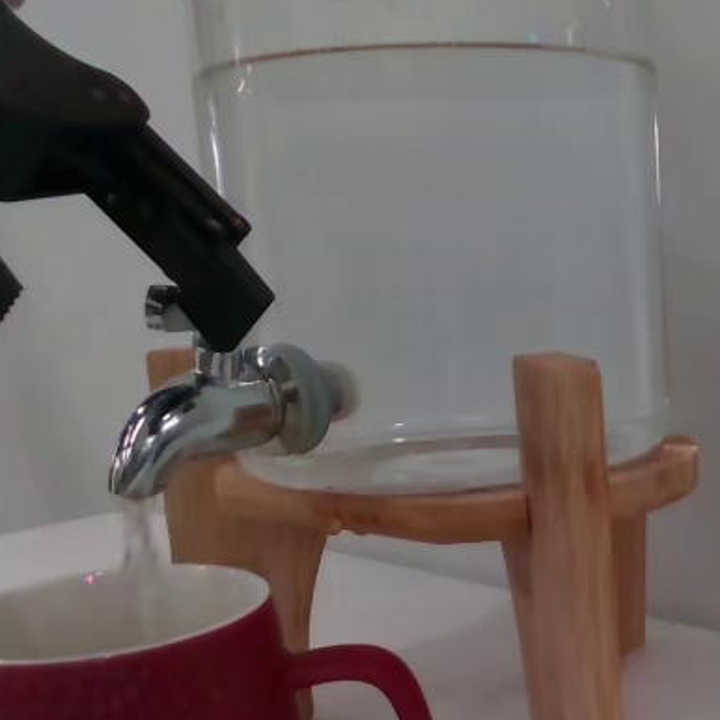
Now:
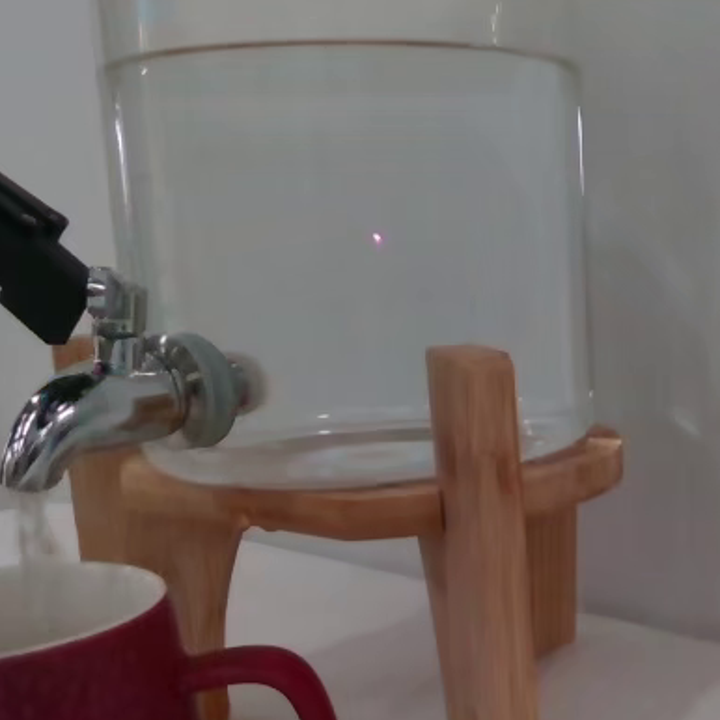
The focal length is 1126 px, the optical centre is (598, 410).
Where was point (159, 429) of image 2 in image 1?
[256, 437]
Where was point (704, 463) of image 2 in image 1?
out of view
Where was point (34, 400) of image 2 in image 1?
[140, 410]
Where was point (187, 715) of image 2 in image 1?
[289, 711]
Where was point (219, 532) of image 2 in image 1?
[306, 537]
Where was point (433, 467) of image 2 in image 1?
[519, 473]
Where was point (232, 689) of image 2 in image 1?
[319, 688]
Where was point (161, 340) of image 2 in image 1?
[258, 351]
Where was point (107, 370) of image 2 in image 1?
[206, 381]
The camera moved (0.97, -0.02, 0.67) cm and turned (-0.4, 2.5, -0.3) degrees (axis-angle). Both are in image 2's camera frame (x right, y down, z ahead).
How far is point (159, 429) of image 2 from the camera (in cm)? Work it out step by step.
Same point in image 1: (256, 437)
Lens distortion: small
Corrected for the turn = (256, 437) rotated by (0.4, -2.5, 0.3) degrees = (202, 428)
Parallax in x = 202 − 159 = 43 px
Pixels from centre = 202 − 598 = -396 px
Depth = (focal length × move right − pixels from centre × move ahead) / parallax = (1126 × 0.97 − (-396) × 0.67) / 43 = (1092.22 − (-265.32)) / 43 = 1357.54 / 43 = 31.6 cm
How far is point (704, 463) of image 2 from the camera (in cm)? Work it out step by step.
Same point in image 1: out of view, so can't triangulate
Estimated depth ≈ 49.0 cm
